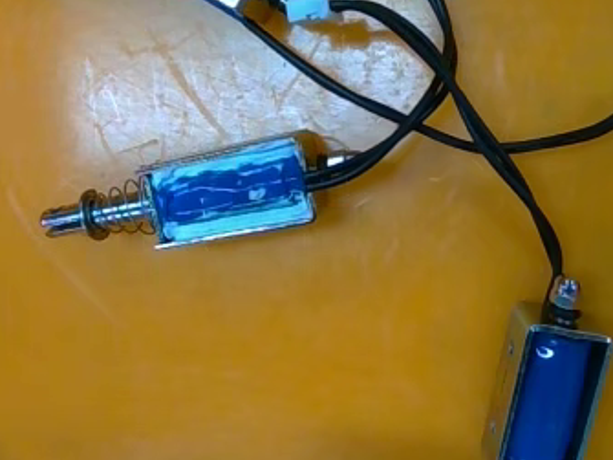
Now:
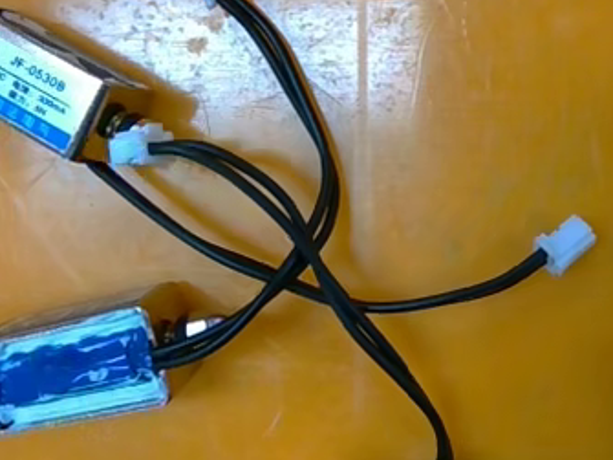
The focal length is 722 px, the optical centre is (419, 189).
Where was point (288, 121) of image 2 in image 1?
out of view
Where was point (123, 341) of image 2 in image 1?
[278, 167]
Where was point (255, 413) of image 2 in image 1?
[373, 246]
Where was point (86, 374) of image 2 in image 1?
[246, 194]
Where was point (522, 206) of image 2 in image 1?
[610, 73]
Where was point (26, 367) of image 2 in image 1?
[191, 188]
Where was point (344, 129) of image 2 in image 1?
[461, 5]
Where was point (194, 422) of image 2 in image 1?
[319, 254]
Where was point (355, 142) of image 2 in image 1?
[470, 14]
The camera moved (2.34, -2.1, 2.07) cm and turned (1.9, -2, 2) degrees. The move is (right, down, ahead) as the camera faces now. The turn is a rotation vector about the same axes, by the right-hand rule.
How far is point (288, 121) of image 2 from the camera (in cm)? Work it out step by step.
Match in image 1: out of view, so can't triangulate
Depth ~ 11.6 cm
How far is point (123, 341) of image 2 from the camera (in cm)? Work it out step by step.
Match in image 1: (278, 167)
Lens distortion: small
Without the rotation = (278, 167) rotated by (-1.9, 2, -2) degrees = (304, 195)
Parallax in x = 304 - 123 = 181 px
Pixels from centre = 304 - 419 = -115 px
Depth = (focal length * move right - pixels from centre * move ahead) / parallax = (722 * 2.34 - (-115) * 2.07) / 181 = (1689.48 - (-238.05)) / 181 = 1927.53 / 181 = 10.6 cm
